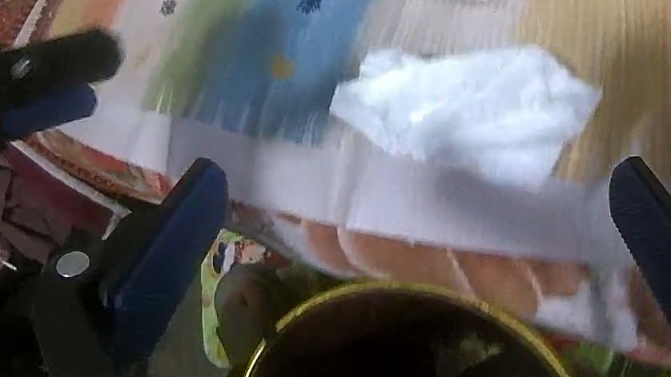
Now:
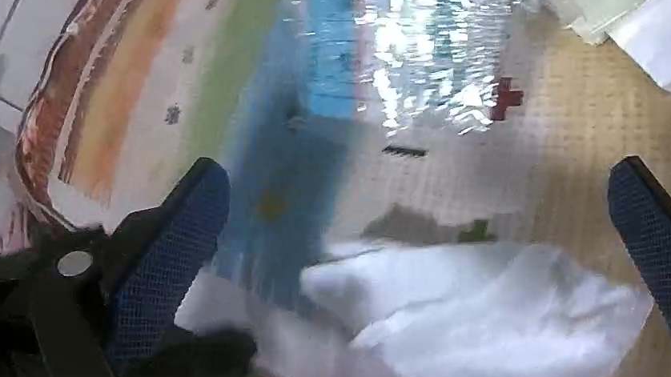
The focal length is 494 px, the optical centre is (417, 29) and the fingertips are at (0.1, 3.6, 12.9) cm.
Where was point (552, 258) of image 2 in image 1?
[538, 56]
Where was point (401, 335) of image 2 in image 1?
[421, 123]
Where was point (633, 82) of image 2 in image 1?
out of view
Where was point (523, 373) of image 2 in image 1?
[516, 139]
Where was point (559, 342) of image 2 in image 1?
[542, 115]
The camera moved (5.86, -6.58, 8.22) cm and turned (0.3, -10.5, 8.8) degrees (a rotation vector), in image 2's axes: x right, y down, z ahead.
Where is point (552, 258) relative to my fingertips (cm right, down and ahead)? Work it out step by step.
In image 1: (538, 56)
Lens distortion: too large to triangulate
Depth by eye ≈ 13.1 cm
Right of the camera ≈ 4.0 cm
Down from the camera ≈ 6.8 cm
Offset = (right, down, depth) - fingertips = (4.0, 6.8, 13.1) - (0.1, 3.6, 12.9) = (3.9, 3.2, 0.2) cm
Is that point where the fingertips would close? no
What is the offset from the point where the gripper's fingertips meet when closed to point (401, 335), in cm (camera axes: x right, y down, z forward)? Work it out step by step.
In image 1: (421, 123)
Lens distortion: too large to triangulate
Depth by eye ≈ 15.4 cm
Right of the camera ≈ -0.6 cm
Down from the camera ≈ 11.1 cm
Offset = (right, down, depth) - fingertips = (-0.6, 11.1, 15.4) - (0.1, 3.6, 12.9) = (-0.7, 7.5, 2.5) cm
Is that point where the fingertips would close? no
